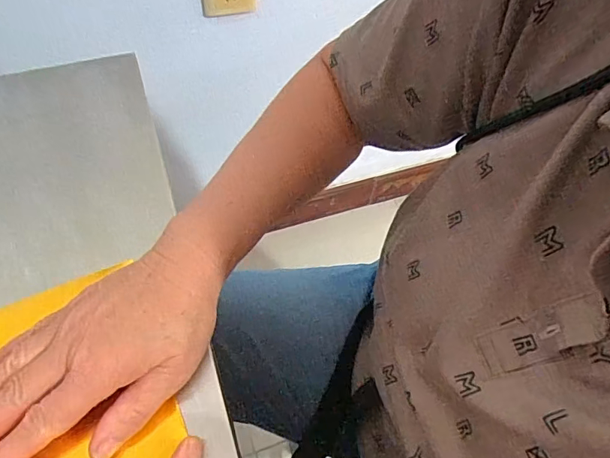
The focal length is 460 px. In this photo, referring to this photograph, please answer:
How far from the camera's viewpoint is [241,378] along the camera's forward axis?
46.3 cm

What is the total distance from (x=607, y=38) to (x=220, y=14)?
26.37 inches

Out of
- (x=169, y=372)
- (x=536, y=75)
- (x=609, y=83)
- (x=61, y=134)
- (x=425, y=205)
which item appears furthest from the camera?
(x=61, y=134)

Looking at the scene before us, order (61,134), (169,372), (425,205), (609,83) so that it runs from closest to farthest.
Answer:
(609,83) → (169,372) → (425,205) → (61,134)

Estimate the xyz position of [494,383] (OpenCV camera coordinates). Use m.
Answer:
(0.093, 0.076, 0.227)

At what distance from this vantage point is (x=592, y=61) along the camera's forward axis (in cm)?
19.3

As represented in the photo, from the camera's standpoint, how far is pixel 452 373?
24.2 cm

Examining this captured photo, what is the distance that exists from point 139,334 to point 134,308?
0.017 m

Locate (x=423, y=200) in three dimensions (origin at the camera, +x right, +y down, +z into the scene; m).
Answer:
(0.079, -0.019, 0.305)

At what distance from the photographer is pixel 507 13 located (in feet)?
0.714

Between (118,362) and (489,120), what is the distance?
0.252m

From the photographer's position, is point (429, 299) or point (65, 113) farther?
point (65, 113)

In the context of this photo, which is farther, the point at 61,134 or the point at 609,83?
the point at 61,134

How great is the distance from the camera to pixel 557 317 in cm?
21.0

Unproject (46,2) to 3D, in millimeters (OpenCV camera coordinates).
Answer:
(-373, -327, 652)

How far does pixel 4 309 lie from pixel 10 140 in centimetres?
16.3

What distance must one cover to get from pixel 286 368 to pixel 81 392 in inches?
9.21

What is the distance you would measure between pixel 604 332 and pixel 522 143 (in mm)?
95

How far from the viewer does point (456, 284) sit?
260 mm

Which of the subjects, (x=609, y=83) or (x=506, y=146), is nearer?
(x=609, y=83)

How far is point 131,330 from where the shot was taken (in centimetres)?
26.3

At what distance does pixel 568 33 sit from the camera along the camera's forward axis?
20.1cm

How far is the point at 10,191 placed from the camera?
37.4 centimetres
